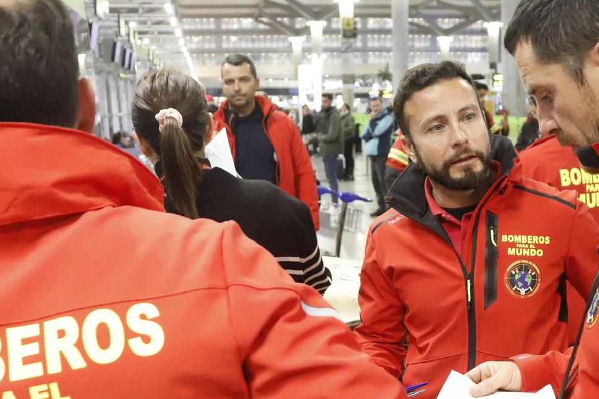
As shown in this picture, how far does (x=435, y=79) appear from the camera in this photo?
2.36 metres

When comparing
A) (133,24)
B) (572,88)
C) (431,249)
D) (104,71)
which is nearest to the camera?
(572,88)

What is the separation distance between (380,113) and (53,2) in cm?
1320

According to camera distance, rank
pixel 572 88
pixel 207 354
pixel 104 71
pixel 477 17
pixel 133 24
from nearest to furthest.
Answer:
pixel 207 354, pixel 572 88, pixel 104 71, pixel 133 24, pixel 477 17

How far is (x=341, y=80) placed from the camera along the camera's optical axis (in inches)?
2034

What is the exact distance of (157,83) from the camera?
8.01 ft

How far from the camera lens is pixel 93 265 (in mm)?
949

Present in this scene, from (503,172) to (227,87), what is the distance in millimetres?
3240

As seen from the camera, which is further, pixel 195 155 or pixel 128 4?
pixel 128 4

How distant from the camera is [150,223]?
985mm

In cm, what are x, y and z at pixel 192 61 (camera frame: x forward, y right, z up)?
(5266, -692, 912)

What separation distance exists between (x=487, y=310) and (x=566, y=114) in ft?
2.99

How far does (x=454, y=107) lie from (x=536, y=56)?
3.22 feet

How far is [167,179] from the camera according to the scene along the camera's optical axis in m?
2.30

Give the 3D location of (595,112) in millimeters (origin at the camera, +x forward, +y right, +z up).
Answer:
(1239, 504, 150)

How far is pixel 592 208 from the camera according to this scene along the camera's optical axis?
3.59 metres

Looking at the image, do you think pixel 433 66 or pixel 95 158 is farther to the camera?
pixel 433 66

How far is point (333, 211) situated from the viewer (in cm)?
1099

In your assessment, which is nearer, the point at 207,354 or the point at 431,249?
the point at 207,354

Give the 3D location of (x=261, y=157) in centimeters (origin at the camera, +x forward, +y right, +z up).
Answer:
(520, -24, 27)

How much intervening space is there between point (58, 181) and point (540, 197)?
158 centimetres

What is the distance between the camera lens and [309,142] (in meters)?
22.7

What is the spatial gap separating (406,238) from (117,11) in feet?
84.4
